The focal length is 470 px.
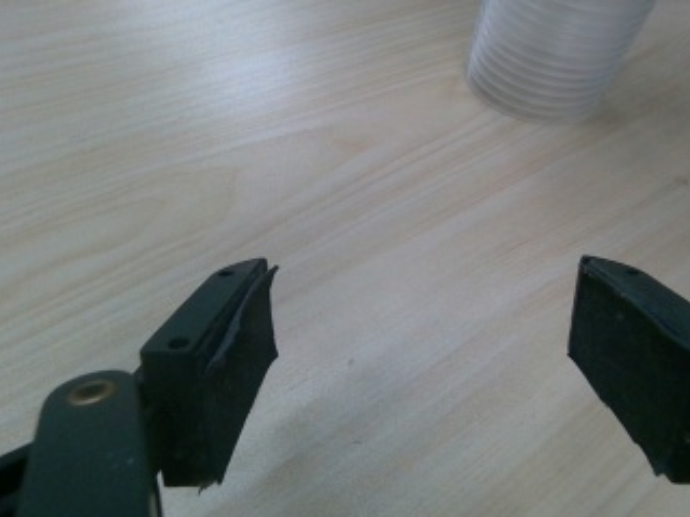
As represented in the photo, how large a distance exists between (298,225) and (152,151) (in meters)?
0.07

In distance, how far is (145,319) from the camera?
0.512ft

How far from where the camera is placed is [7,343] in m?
0.15

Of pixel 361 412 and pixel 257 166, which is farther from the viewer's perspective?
pixel 257 166

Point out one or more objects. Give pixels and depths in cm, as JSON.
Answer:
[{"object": "cups", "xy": [557, 52], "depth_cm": 19.4}]

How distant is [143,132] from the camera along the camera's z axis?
0.664 ft

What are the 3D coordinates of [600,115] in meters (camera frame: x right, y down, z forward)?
(0.129, -0.073, 0.227)

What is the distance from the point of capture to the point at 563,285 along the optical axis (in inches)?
6.66

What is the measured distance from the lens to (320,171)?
195 mm

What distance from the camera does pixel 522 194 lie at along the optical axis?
194 millimetres

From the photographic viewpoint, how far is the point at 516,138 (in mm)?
213

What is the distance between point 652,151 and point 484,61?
0.301ft

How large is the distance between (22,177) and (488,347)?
0.18 metres

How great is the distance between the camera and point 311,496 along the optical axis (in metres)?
0.13

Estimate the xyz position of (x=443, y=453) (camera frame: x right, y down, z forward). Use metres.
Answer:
(0.029, 0.057, 0.135)

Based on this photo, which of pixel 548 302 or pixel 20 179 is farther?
pixel 20 179

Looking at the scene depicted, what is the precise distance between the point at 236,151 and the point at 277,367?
0.10 metres

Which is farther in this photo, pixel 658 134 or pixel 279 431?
pixel 658 134
